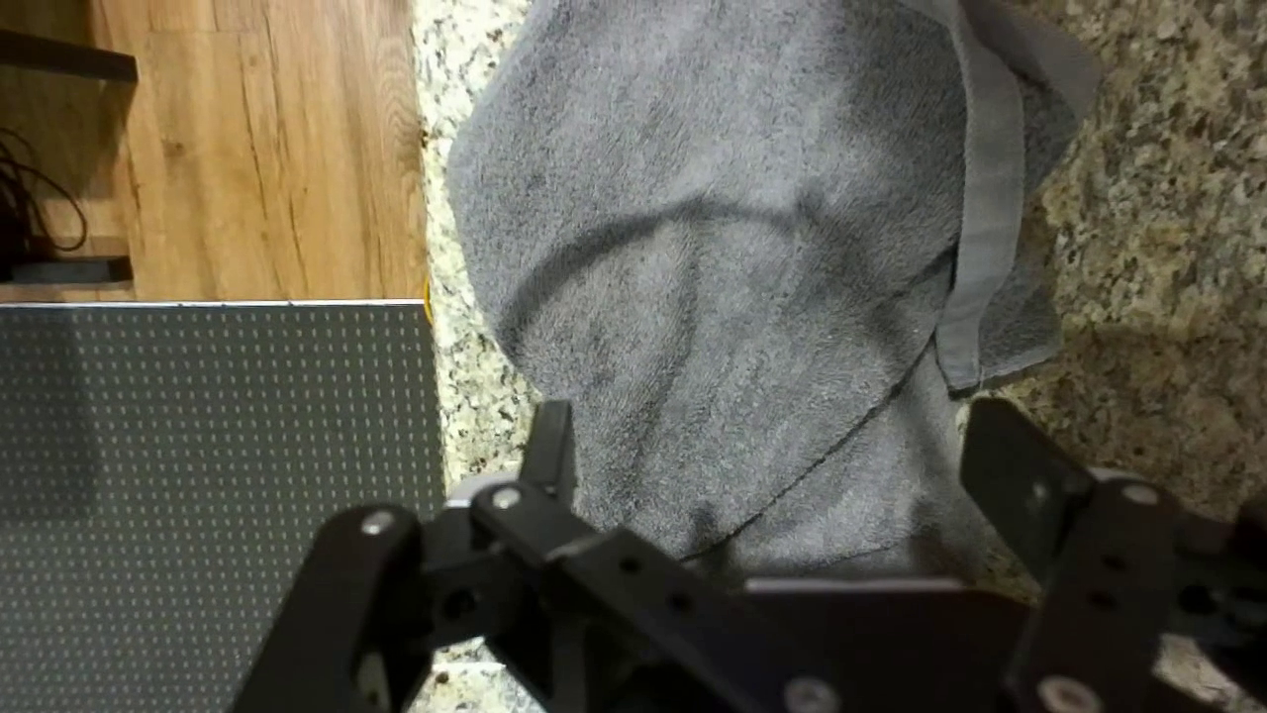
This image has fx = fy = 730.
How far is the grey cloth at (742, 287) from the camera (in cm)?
34.3
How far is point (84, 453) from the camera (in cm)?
133.2
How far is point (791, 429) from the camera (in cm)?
32.3
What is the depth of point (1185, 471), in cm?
42.0
